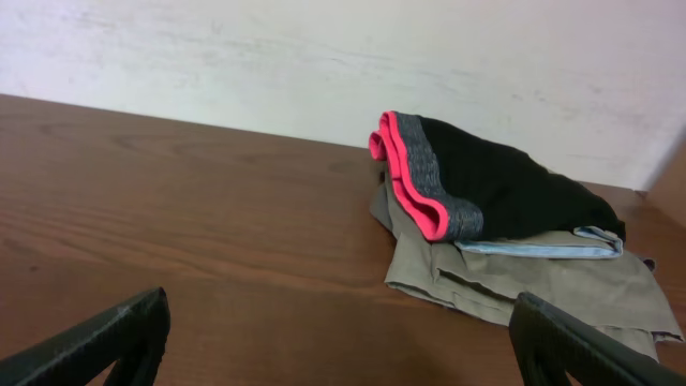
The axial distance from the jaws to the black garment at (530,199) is 27.3 cm.
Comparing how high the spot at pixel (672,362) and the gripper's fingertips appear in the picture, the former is lower.
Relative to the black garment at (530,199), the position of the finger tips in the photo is lower.
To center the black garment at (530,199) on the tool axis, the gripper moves 20.7 cm right and 9.5 cm down.
